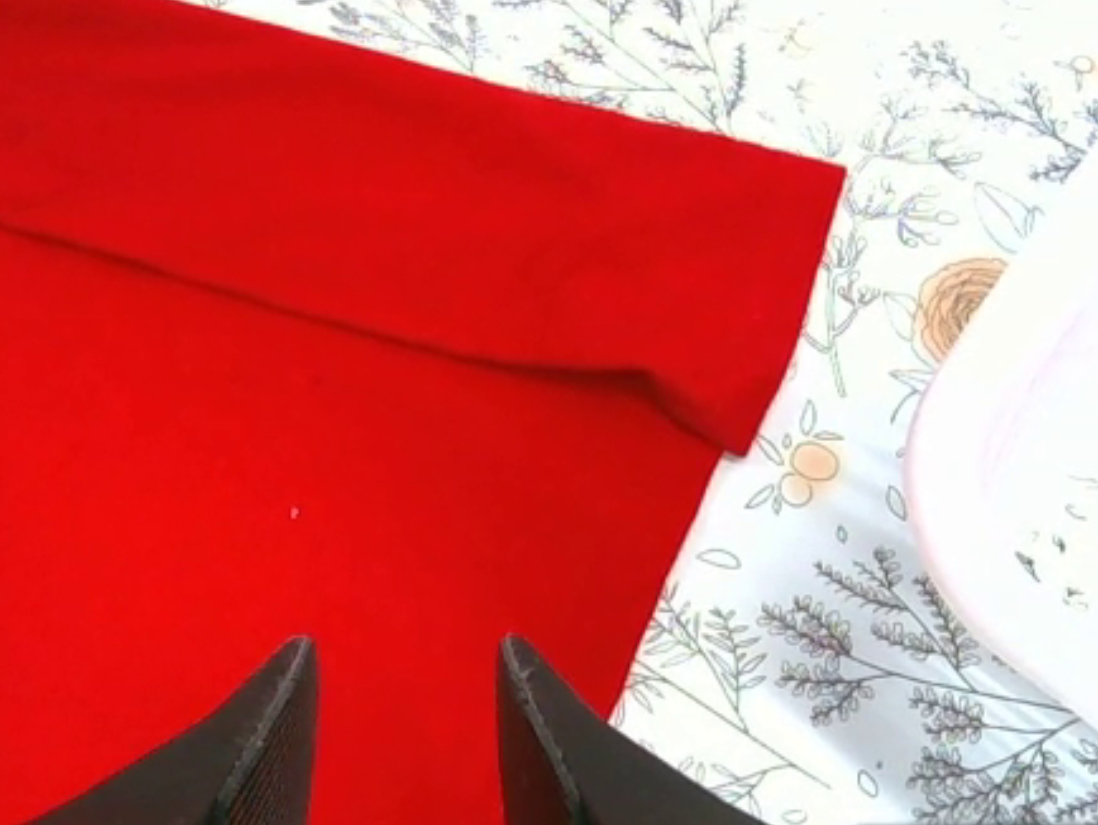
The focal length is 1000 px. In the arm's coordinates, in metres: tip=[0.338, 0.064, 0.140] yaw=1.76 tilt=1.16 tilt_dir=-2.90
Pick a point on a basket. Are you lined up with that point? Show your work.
Basket: pixel (1066, 431)
Where the gripper would land, going straight down: (462, 733)
Gap right in the image ≈ 0.167 m
Gap up in the image ≈ 0.079 m
Image right, in the arm's axes = (cos(yaw), sin(yaw)) = (cos(1.76), sin(1.76)) = (-0.188, 0.982)
Image up, in the arm's axes = (-sin(yaw), cos(yaw)) = (-0.982, -0.188)
Move = gap right · image right + gap up · image up = 0.167 · (-0.188, 0.982) + 0.079 · (-0.982, -0.188) = (-0.109, 0.149) m
Goal = tip + move = (0.338, 0.064) + (-0.109, 0.149) = (0.229, 0.213) m
Distance to move = √((-0.109)² + 0.149²) = 0.185 m
Lined up (within 0.02 m)? 0.185 ≥ 0.02, so no
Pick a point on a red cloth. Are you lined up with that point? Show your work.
Red cloth: pixel (84, 342)
Where the gripper would land, going straight down: (462, 733)
Gap right in the image ≈ -0.117 m
Gap up in the image ≈ 0.121 m
Image right, in the arm's axes = (cos(yaw), sin(yaw)) = (cos(1.76), sin(1.76)) = (-0.188, 0.982)
Image up, in the arm's axes = (-sin(yaw), cos(yaw)) = (-0.982, -0.188)
Move = gap right · image right + gap up · image up = -0.117 · (-0.188, 0.982) + 0.121 · (-0.982, -0.188) = (-0.097, -0.138) m
Goal = tip + move = (0.338, 0.064) + (-0.097, -0.138) = (0.241, -0.074) m
Distance to move = √((-0.097)² + (-0.138)²) = 0.169 m
Lined up (within 0.02 m)? 0.169 ≥ 0.02, so no
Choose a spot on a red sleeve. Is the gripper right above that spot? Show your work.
Red sleeve: pixel (365, 191)
Where the gripper would land, going straight down: (462, 733)
Gap right in the image ≈ -0.028 m
Gap up in the image ≈ 0.166 m
Image right, in the arm's axes = (cos(yaw), sin(yaw)) = (cos(1.76), sin(1.76)) = (-0.188, 0.982)
Image up, in the arm's axes = (-sin(yaw), cos(yaw)) = (-0.982, -0.188)
Move = gap right · image right + gap up · image up = -0.028 · (-0.188, 0.982) + 0.166 · (-0.982, -0.188) = (-0.158, -0.059) m
Goal = tip + move = (0.338, 0.064) + (-0.158, -0.059) = (0.180, 0.005) m
Distance to move = √((-0.158)² + (-0.059)²) = 0.169 m
Lined up (within 0.02 m)? 0.169 ≥ 0.02, so no
